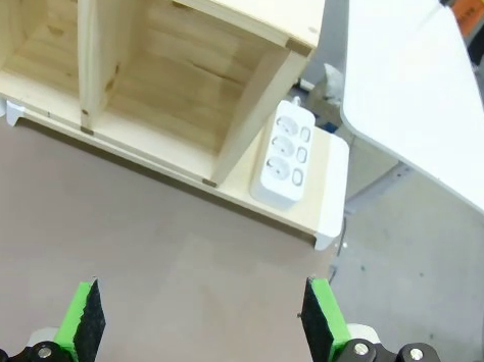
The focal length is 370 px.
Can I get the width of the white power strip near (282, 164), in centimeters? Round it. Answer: Looks like 8 cm.
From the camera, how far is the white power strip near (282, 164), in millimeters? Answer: 529 mm.
